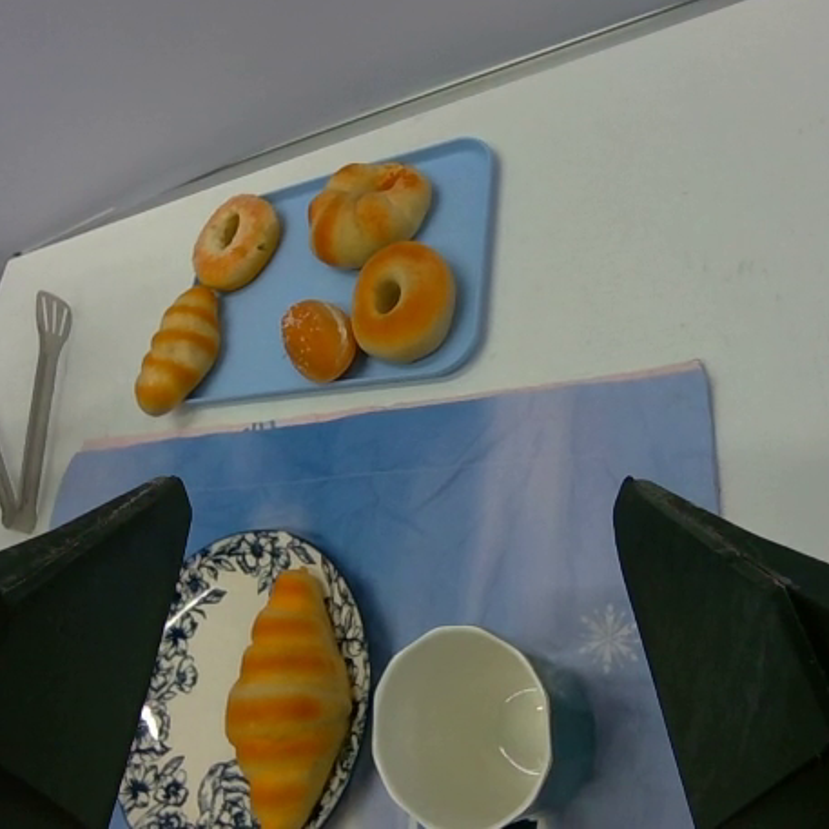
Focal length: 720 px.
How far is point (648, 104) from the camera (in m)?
0.534
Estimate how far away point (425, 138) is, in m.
0.640
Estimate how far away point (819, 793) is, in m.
0.077
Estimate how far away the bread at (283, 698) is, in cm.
42.6
